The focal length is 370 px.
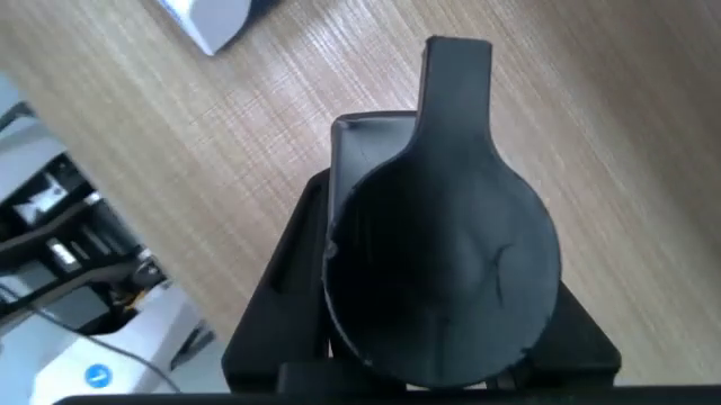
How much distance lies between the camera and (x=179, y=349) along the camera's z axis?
813 mm

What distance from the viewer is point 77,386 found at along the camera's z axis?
73.3 centimetres
